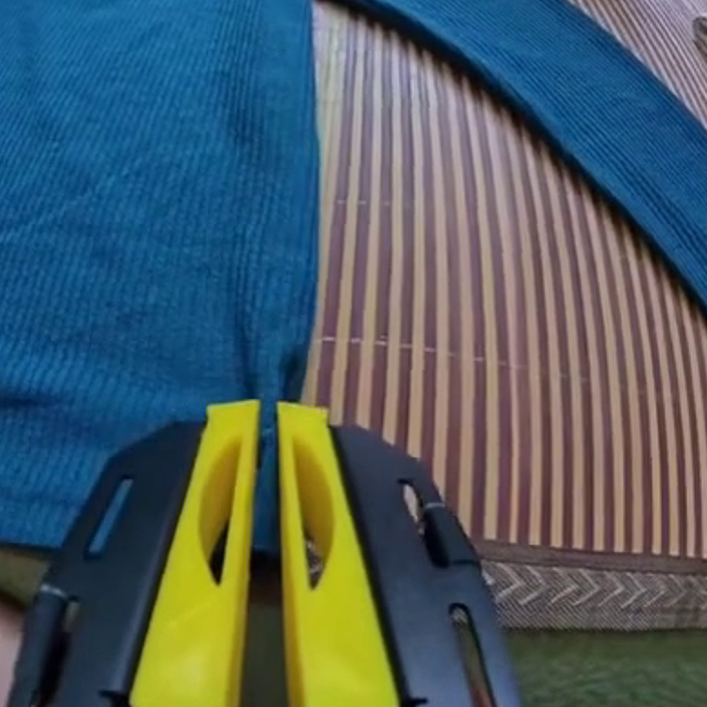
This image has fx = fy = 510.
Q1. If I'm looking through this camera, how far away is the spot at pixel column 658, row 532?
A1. Roughly 8.4 inches.

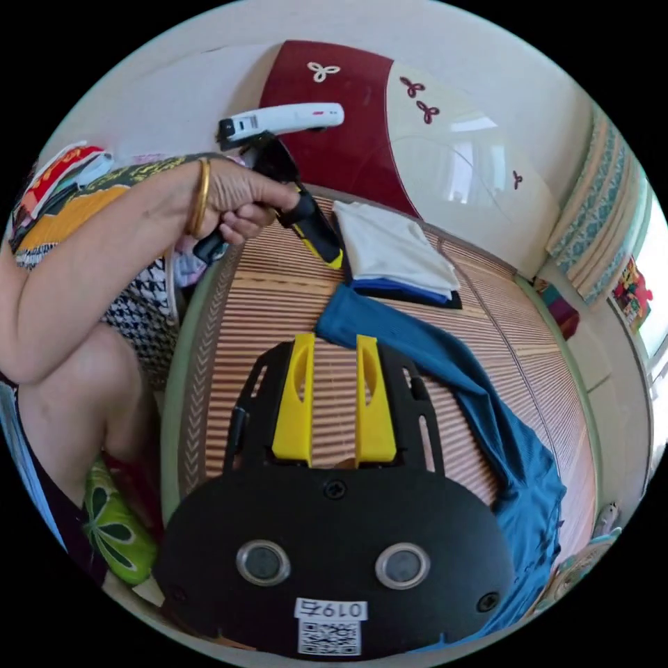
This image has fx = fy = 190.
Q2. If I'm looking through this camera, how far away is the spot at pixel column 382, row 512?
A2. Roughly 1.5 inches.

